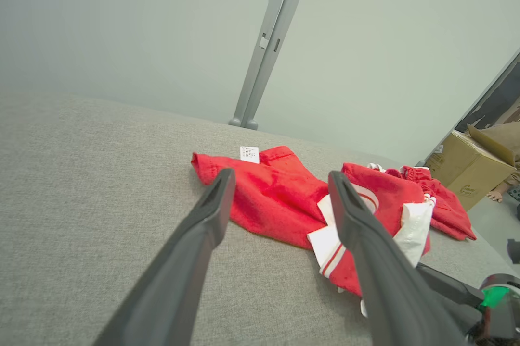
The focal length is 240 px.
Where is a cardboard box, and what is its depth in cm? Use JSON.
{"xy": [472, 166], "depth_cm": 109.2}
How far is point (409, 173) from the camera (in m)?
0.46
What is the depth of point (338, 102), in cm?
87.5
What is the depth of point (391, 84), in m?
0.90
